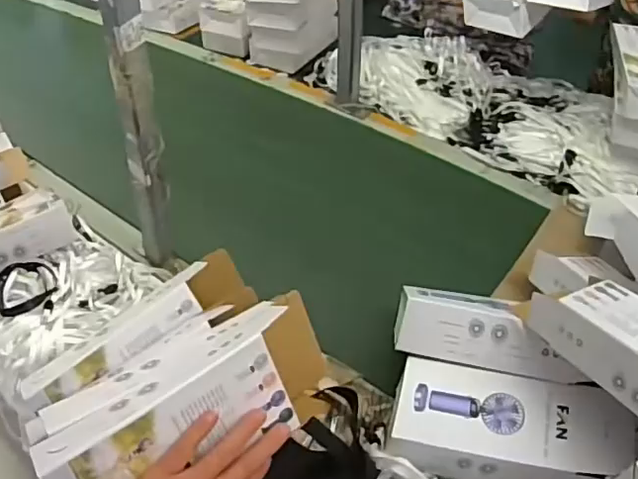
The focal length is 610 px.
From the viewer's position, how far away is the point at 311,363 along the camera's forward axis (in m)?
0.55

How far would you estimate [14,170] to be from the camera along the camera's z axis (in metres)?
0.80

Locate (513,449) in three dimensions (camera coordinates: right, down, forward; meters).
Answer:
(0.193, 0.194, 0.531)

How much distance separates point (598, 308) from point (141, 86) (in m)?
0.49

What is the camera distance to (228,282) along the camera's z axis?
0.61 m

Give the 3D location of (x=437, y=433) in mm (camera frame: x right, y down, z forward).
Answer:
(116, 175, 537)

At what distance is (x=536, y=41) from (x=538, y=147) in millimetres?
1409

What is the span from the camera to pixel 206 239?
1.18 m

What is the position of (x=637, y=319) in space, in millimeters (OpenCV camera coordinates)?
(295, 75, 494)

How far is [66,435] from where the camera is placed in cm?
39.5

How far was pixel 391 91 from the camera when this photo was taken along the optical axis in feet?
3.62

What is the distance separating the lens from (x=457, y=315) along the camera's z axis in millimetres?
591

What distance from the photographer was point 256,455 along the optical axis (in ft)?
1.43

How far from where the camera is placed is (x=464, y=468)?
0.53 m
